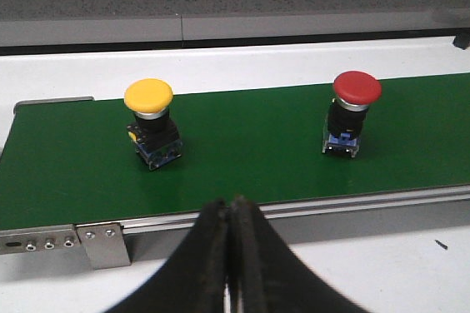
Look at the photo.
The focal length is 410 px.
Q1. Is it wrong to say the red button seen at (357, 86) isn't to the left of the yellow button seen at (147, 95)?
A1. no

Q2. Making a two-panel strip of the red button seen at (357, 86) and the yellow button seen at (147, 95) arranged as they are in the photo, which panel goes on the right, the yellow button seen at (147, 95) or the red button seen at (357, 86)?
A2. the red button

